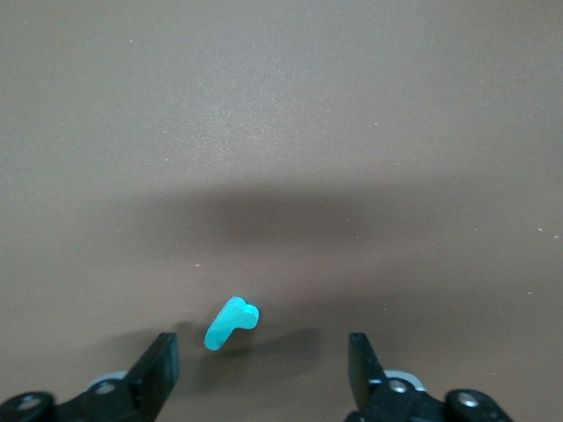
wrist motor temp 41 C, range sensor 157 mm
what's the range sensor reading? The range sensor reads 157 mm.
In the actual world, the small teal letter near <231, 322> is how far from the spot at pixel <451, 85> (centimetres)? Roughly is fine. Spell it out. Fifteen centimetres
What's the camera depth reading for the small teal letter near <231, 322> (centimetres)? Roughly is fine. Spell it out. Fifteen centimetres
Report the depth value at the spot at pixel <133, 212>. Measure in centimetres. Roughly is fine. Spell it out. Fifteen centimetres
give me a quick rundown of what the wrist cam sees A small, bright turquoise piece with a short bump on one side lies on a plain, slightly shiny brownish-grey surface. Two black gripper fingers come in from the bottom corners, and soft shadows fall across the middle. A few pale specks are scattered around.
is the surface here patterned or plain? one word Plain
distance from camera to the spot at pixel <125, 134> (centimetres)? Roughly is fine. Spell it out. Fifteen centimetres
